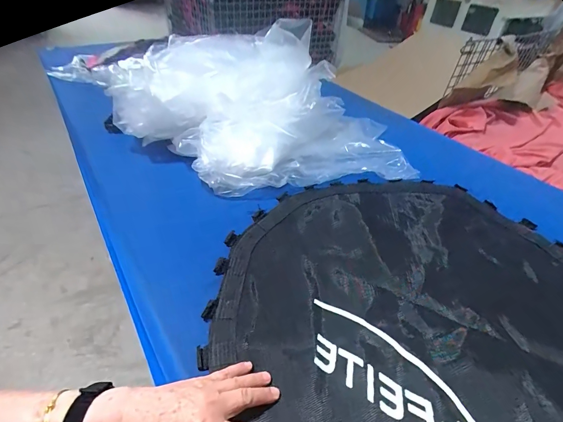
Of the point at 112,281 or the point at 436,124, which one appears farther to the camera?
the point at 436,124

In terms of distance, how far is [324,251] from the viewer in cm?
60.3

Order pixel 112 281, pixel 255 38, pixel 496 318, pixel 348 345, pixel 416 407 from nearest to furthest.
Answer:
pixel 416 407 < pixel 348 345 < pixel 496 318 < pixel 255 38 < pixel 112 281

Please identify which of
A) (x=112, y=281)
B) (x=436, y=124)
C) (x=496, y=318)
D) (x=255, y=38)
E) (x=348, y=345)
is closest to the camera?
(x=348, y=345)

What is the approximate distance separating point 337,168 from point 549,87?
6.039 ft

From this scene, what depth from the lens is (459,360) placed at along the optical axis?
1.511 feet

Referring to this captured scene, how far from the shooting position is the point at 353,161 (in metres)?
0.826

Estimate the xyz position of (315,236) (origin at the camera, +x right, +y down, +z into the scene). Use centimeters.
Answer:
(6.9, 5.1, 62.6)

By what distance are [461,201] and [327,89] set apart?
0.436 m

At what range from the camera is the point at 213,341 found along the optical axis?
45.6cm

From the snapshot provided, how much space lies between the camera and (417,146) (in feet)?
3.243

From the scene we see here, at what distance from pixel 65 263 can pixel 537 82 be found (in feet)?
8.493

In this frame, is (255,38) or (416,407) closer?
(416,407)

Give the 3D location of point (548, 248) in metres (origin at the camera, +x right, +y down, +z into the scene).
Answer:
(0.551, 0.077, 0.643)

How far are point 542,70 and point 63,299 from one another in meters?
2.657

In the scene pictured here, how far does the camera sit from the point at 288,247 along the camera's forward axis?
60.2 cm

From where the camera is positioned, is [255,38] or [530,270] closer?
[530,270]

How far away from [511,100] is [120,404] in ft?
6.523

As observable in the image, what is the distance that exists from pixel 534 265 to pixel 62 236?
5.906 ft

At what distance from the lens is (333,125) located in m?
0.934

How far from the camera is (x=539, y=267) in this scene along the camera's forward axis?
2.002 ft

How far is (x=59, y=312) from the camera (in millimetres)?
1256

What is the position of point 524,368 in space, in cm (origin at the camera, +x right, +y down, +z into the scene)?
(35.8, 23.3, 45.8)
